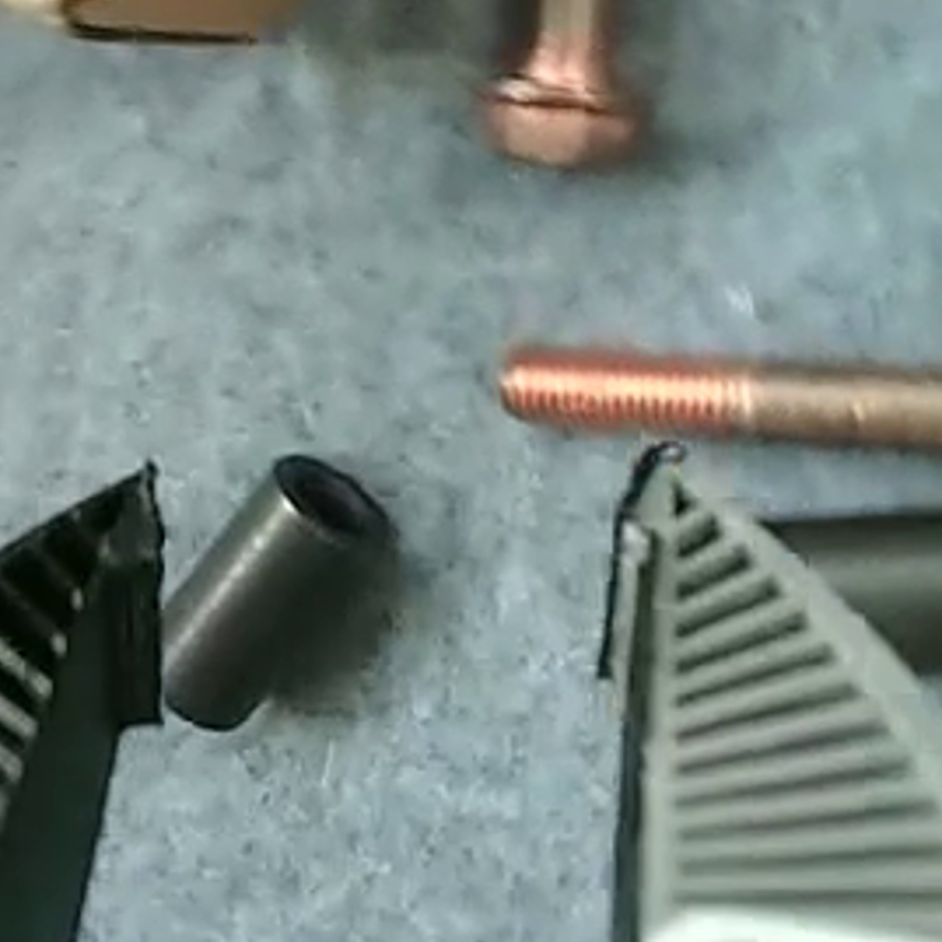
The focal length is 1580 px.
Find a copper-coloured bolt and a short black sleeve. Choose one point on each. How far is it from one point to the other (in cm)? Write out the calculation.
Copper-coloured bolt: at (859, 404), depth ≈ 16.8 cm
Short black sleeve: at (271, 590), depth ≈ 19.5 cm
Offset across the image ≈ 6.7 cm
Depth offset = 19.5 - 16.8 = 2.7 cm
Straight-line distance = √(offset across the image² + depth offset²) = √(6.7² + 2.7²) = 7.2 cm
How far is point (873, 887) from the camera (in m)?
0.085
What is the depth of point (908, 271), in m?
0.173
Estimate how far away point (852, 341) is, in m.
0.176
